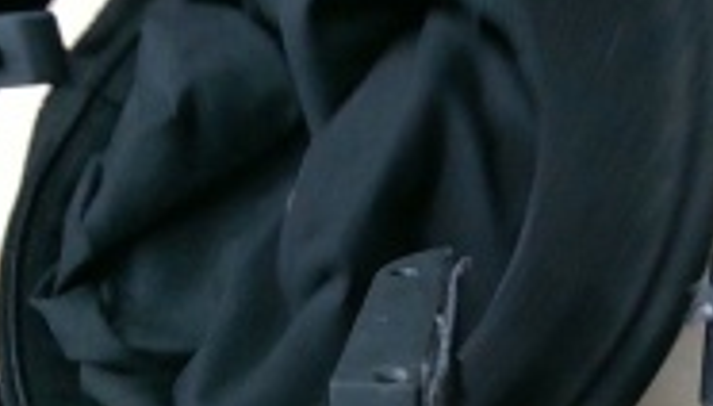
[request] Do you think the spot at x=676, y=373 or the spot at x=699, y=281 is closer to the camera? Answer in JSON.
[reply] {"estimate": "spot at x=699, y=281"}
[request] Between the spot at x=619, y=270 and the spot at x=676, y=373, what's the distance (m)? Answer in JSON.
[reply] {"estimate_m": 0.063}
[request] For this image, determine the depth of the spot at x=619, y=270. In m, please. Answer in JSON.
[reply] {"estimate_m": 0.112}
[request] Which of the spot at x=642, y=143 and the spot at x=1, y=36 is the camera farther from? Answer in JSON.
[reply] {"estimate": "spot at x=1, y=36"}
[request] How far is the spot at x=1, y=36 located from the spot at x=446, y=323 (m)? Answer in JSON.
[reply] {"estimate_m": 0.235}
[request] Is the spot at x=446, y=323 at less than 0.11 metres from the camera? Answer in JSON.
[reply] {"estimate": true}
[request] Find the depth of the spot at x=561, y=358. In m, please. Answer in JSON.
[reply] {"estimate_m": 0.114}
